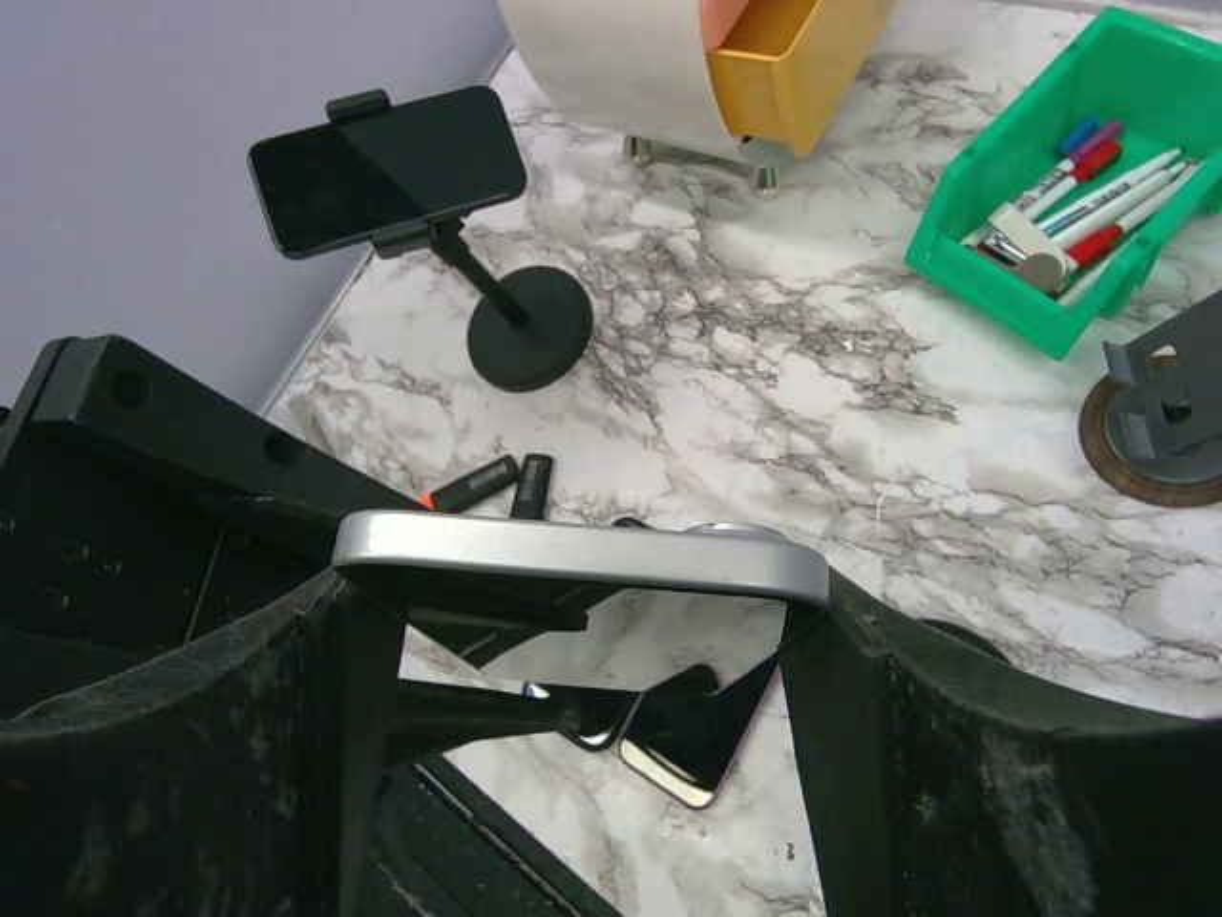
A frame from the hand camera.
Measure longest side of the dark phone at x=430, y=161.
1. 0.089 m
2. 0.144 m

2. 0.144 m

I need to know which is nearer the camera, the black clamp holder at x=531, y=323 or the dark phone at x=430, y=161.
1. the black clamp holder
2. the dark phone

2. the dark phone

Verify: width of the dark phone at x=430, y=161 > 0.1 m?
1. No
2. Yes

1. No

